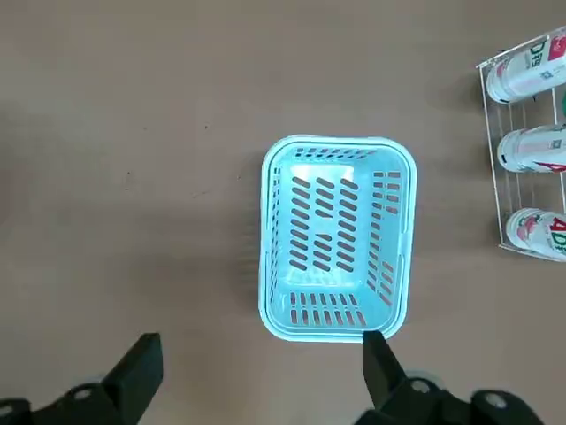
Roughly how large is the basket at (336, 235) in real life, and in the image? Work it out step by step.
Actual size ≈ 27.1 cm
Opposite edges: (333, 341), (340, 137)
Apparent size = √((340 − 333)² + (341 − 137)²) = 204 px
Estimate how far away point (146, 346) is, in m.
0.127
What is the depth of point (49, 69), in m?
0.566
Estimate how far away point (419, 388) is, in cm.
9.5
